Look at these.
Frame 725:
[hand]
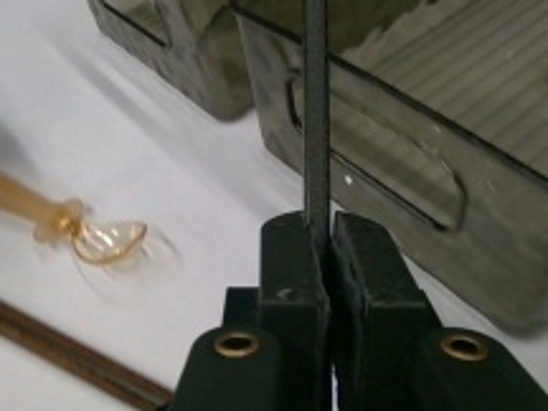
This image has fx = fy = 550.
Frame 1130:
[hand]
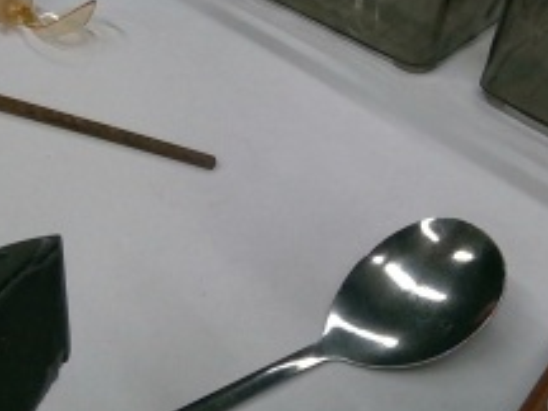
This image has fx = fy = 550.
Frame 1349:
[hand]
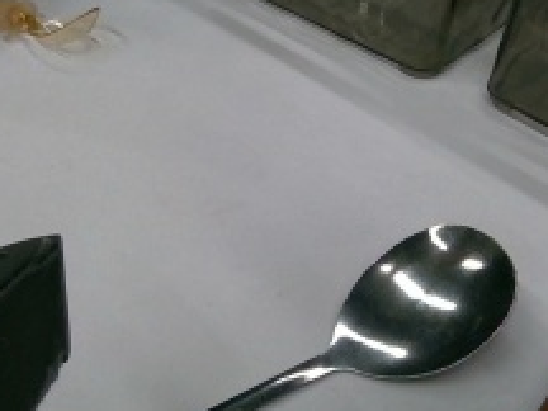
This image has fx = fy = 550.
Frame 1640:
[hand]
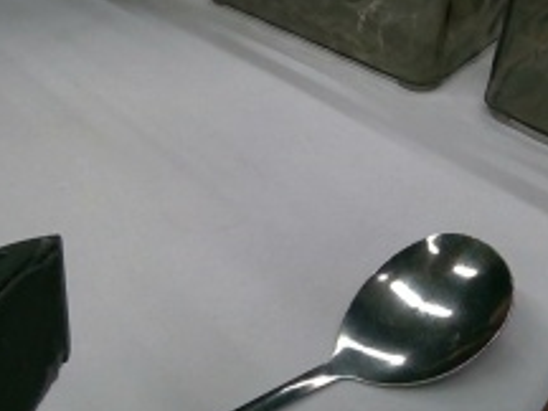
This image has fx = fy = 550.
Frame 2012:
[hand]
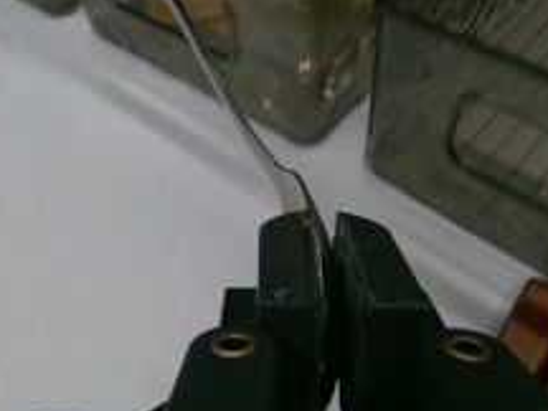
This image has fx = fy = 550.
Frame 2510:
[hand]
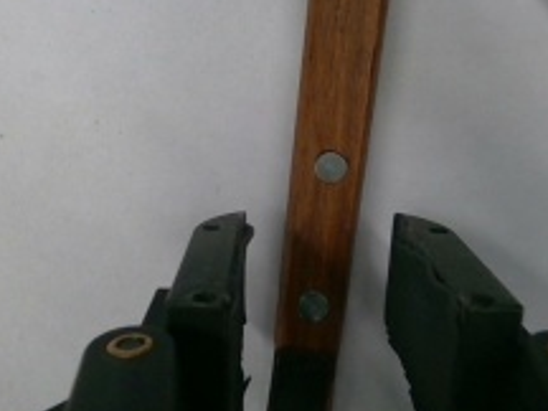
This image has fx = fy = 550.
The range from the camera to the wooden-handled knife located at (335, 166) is 10.2 cm.
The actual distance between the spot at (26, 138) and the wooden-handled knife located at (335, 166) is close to 6.5 cm.
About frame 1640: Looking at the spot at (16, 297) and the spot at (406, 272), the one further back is the spot at (406, 272).
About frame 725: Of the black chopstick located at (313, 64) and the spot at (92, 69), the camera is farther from the spot at (92, 69).
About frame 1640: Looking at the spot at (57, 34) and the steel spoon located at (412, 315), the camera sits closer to the steel spoon located at (412, 315).
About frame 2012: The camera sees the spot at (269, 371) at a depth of 6.3 cm.
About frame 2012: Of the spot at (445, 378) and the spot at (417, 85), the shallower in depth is the spot at (445, 378).
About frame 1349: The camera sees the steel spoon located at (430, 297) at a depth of 14.3 cm.
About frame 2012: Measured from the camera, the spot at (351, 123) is 23.8 cm away.
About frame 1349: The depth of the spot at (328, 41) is 25.0 cm.
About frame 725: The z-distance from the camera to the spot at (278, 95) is 22.5 cm.
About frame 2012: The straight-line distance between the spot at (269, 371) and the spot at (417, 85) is 12.8 cm.
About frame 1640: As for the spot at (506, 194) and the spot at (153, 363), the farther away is the spot at (506, 194).
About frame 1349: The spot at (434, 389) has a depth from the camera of 14.0 cm.
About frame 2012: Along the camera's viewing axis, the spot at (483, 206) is 18.7 cm out.
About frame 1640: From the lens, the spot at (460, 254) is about 15.0 cm away.
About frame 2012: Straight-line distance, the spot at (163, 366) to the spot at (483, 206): 12.0 cm.
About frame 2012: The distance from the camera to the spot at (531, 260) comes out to 18.9 cm.
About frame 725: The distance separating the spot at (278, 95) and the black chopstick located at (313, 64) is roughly 12.6 cm.
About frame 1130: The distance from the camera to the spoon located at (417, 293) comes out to 14.6 cm.
